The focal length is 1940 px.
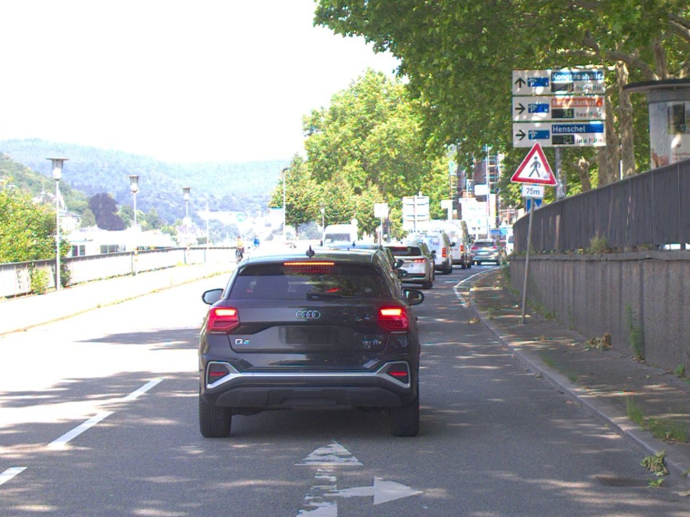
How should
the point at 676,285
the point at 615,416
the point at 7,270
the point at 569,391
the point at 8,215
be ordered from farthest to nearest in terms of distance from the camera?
the point at 8,215 > the point at 7,270 > the point at 676,285 > the point at 569,391 > the point at 615,416

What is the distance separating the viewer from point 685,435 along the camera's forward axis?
14281 mm

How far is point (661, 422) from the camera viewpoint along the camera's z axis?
15.5 metres

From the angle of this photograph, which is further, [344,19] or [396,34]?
[396,34]

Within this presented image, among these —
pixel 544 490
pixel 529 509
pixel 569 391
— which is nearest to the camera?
pixel 529 509

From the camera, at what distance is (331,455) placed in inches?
555

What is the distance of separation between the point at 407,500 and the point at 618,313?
16172 millimetres

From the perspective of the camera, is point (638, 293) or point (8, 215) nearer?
point (638, 293)

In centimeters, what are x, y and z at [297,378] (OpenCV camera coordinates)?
(-36, 92, 1489)

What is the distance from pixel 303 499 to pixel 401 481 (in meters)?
0.98

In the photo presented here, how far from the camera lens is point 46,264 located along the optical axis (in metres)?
58.1

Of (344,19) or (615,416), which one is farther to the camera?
(344,19)

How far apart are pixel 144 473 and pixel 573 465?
2.95 meters

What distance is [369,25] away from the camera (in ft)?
127

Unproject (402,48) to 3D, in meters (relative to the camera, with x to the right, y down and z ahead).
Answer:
(1.40, -5.05, 47.02)

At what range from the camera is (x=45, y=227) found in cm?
5863

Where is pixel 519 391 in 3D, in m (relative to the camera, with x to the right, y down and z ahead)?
(1.80, 1.36, 19.97)

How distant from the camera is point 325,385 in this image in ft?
49.2

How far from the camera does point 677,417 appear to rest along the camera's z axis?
52.0 feet

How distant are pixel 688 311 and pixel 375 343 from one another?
7.16m

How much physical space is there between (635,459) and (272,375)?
2865 mm

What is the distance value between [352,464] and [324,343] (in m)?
1.49

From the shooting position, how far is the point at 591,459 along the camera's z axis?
45.4ft
